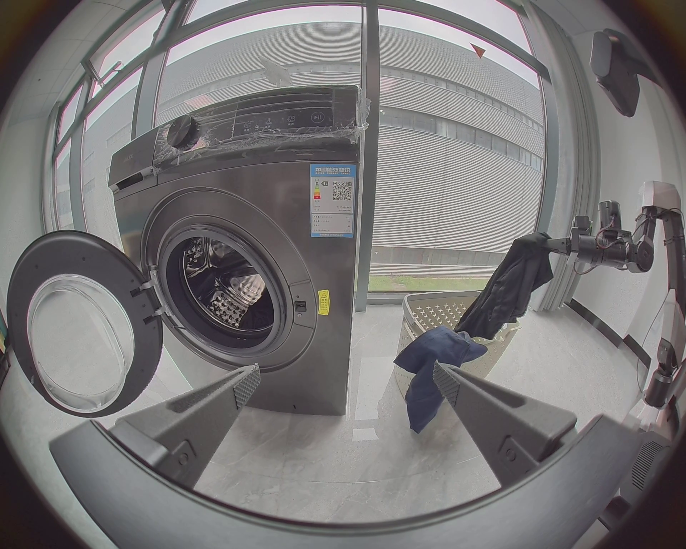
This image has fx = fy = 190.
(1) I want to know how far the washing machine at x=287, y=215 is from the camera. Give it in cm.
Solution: Somewhere near 27 centimeters.
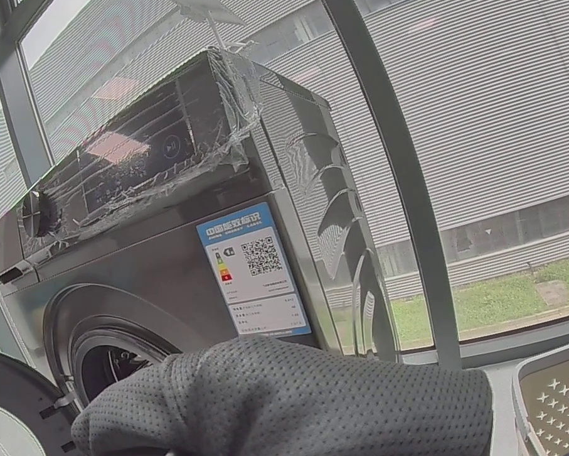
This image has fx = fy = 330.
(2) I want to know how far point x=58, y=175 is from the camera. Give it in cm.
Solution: Somewhere near 31 centimeters.
